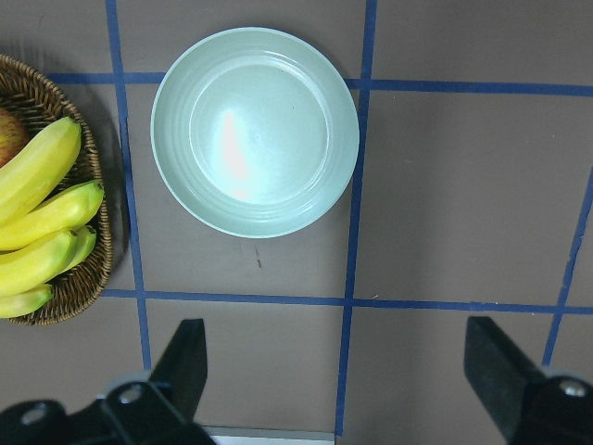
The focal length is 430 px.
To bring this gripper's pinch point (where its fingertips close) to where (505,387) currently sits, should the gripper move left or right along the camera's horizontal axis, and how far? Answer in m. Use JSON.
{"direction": "right", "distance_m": 0.042}

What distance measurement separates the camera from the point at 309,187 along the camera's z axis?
43.5cm

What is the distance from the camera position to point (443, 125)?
42.4 centimetres

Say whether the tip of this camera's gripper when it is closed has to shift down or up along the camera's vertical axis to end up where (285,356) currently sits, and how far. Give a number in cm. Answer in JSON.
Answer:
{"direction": "down", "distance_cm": 12.2}

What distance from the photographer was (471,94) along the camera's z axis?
1.360 ft

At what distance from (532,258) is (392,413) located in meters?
0.253

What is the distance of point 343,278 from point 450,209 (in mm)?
136

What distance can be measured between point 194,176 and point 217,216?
46 millimetres

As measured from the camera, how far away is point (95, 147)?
1.334 feet

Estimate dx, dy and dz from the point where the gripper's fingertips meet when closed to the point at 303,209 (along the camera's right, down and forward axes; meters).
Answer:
(-0.012, -0.051, 0.278)

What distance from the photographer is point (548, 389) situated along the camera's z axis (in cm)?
10.1

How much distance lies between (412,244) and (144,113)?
1.005ft

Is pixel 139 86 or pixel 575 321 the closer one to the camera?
pixel 139 86

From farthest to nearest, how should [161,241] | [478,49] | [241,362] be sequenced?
[241,362]
[161,241]
[478,49]

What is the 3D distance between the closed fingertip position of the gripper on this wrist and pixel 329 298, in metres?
0.333

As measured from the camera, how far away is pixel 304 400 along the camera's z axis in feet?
1.759

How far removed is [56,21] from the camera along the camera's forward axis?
1.324 feet

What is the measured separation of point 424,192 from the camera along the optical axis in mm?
446

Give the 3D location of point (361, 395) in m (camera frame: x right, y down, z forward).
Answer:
(0.071, 0.213, 0.531)

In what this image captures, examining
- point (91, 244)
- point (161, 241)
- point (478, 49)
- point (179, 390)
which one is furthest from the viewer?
point (161, 241)

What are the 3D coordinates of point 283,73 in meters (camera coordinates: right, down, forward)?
(-0.019, -0.138, 0.406)

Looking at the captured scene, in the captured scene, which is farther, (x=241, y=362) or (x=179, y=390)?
(x=241, y=362)

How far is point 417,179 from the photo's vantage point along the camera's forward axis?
44.2 centimetres

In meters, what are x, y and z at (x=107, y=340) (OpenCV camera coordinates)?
(-0.233, 0.142, 0.515)

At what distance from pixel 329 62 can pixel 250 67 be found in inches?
2.94

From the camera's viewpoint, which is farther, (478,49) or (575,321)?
(575,321)

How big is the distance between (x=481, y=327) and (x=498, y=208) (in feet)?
1.154
